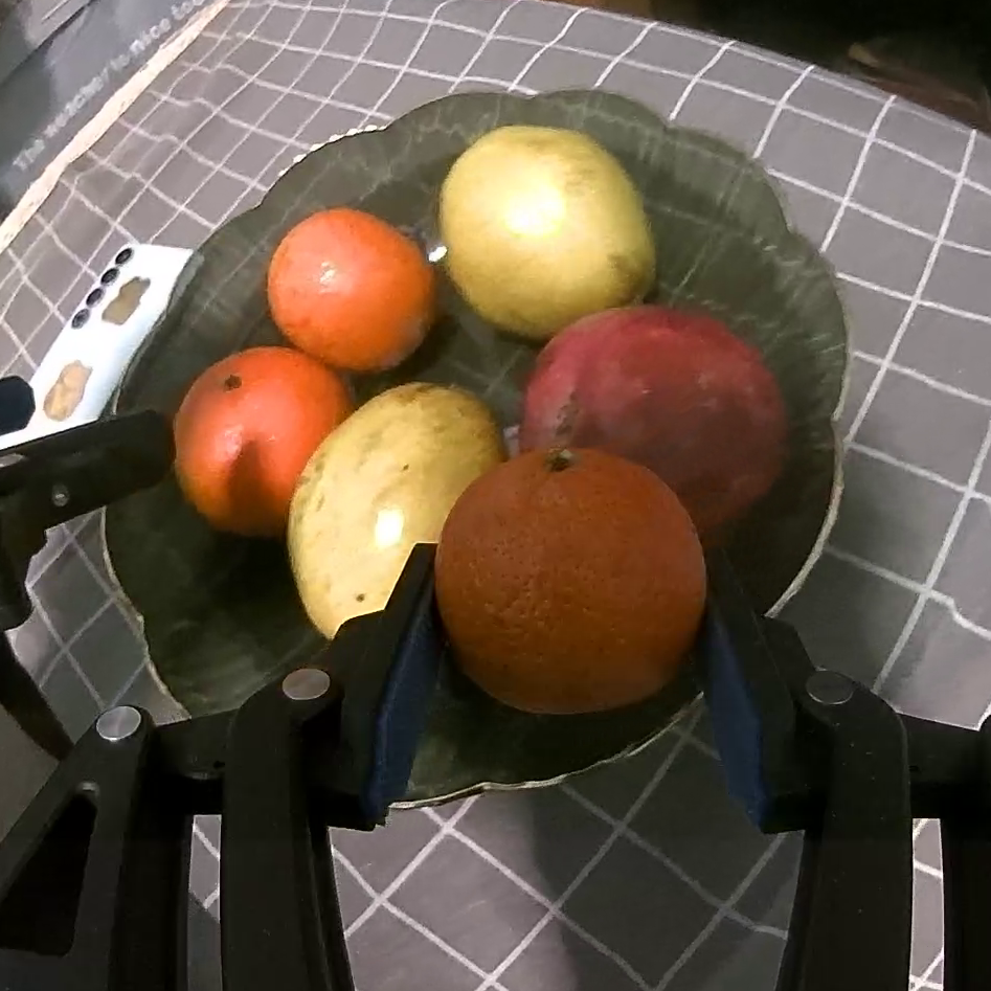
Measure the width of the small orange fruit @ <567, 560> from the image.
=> around 4.2 cm
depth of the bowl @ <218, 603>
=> around 19.5 cm
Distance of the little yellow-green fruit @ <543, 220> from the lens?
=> around 18.7 cm
